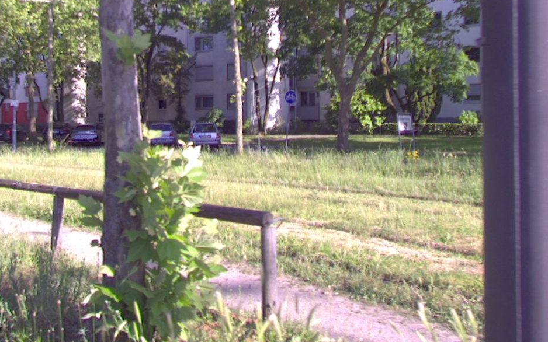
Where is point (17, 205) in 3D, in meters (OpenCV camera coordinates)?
(-4.17, 0.55, 9.16)

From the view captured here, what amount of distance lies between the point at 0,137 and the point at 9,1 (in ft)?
36.4

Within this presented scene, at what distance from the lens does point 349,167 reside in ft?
51.2

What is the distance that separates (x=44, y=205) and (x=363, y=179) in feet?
21.8

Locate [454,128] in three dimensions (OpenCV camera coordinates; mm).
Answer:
(11804, -2817, 40047)

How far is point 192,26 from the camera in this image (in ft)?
157

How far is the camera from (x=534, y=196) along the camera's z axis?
10.4m

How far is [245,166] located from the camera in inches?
566

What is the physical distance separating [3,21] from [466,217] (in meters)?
37.9

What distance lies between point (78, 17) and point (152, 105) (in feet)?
72.4

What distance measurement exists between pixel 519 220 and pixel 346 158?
24.4ft

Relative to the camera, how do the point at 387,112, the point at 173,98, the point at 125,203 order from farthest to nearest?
1. the point at 173,98
2. the point at 387,112
3. the point at 125,203

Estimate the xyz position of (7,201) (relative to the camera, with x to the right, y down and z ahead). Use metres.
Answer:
(-4.38, 0.49, 9.25)

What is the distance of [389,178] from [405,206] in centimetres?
318

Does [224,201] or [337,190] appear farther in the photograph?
[337,190]

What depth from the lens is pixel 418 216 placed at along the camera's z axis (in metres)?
8.20

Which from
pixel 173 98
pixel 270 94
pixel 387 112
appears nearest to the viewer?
pixel 387 112

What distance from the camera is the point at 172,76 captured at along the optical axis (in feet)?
174

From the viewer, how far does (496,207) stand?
1006 cm

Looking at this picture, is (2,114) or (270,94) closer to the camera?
(270,94)

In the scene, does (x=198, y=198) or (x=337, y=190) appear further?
(x=337, y=190)

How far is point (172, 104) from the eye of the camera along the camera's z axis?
53034 millimetres

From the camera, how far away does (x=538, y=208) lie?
9830mm
